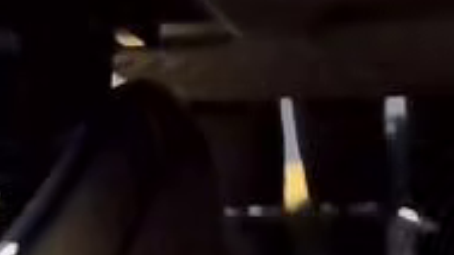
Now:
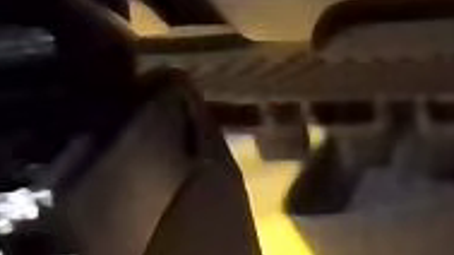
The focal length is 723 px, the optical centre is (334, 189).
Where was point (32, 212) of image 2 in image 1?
moved
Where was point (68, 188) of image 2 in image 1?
on the gripper
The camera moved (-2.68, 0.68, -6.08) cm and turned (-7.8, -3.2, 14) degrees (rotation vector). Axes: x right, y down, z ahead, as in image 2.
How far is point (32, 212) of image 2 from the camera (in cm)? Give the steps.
In image 1: it moved, so can't triangulate
Depth by eye ≈ 4.5 cm
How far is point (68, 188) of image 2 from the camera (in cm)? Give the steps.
In image 1: it moves with the camera, so can't triangulate
Depth by eye ≈ 4.7 cm
